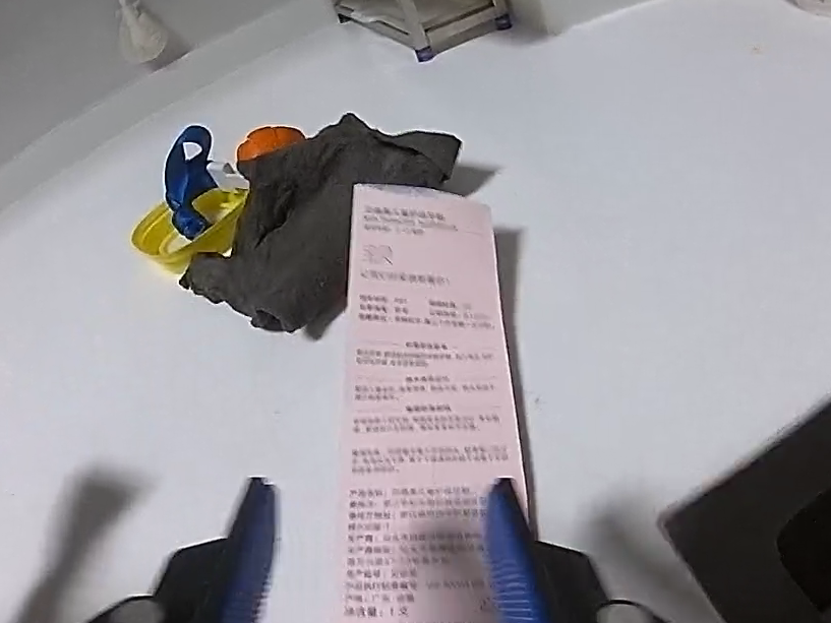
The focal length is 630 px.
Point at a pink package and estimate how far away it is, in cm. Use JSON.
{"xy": [429, 413], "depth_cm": 19.4}
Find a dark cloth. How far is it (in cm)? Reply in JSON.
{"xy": [283, 274], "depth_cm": 26.4}
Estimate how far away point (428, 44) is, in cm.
42.0
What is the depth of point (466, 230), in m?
0.237
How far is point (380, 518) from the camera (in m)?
0.173
